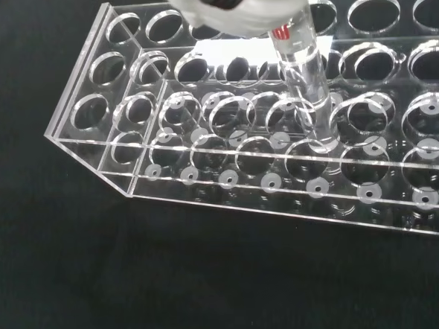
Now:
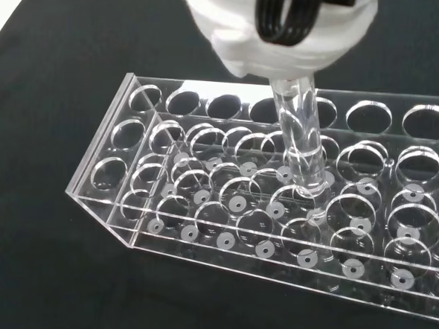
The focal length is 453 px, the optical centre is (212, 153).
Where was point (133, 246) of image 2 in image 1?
[132, 194]
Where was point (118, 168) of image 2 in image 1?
[102, 108]
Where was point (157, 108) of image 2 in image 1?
[137, 37]
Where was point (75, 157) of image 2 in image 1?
hidden
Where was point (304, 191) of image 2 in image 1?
[306, 106]
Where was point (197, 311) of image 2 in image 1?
[203, 254]
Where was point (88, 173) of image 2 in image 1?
[67, 114]
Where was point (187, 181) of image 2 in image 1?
[180, 119]
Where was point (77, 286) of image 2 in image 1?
[77, 241]
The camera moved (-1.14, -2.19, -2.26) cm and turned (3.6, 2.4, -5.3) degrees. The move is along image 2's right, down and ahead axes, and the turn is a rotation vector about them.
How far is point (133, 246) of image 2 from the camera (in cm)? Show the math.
In image 1: (132, 194)
Lens distortion: small
With the camera's turn undone = (132, 194) rotated by (-3.6, -2.4, 5.3) degrees = (107, 215)
Parallax in y = 215 - 246 = -31 px
Pixels from centre = 215 - 153 = 62 px
Depth = (focal length * move down - pixels from centre * move ahead) / parallax = (453 * (-2.19) - 62 * (-2.26)) / (-31) = (-992.07 - (-140.12)) / (-31) = -851.95 / (-31) = 27.5 cm
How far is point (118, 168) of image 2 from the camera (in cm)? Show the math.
In image 1: (102, 108)
Lens distortion: small
With the camera's turn undone = (102, 108) rotated by (-3.6, -2.4, 5.3) degrees = (86, 125)
Parallax in y = 125 - 168 = -43 px
Pixels from centre = 125 - 153 = -28 px
Depth = (focal length * move down - pixels from centre * move ahead) / parallax = (453 * (-2.19) - (-28) * (-2.26)) / (-43) = (-992.07 - 63.28) / (-43) = -1055.35 / (-43) = 24.5 cm
